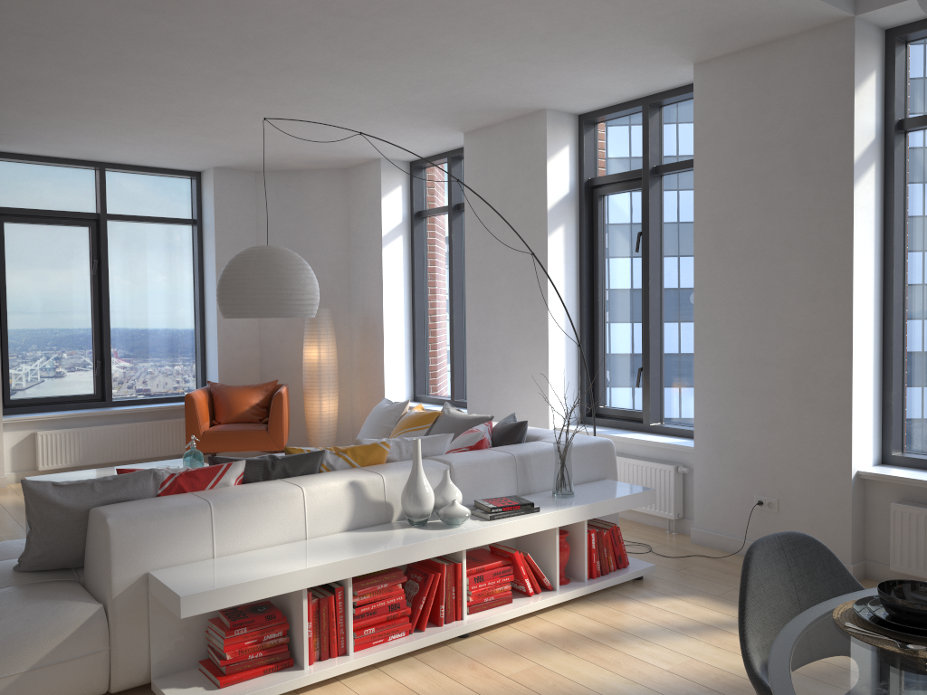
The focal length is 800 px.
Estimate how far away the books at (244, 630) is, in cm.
318.8
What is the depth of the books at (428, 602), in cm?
361.7
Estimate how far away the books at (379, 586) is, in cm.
347.4
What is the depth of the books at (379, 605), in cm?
347.3
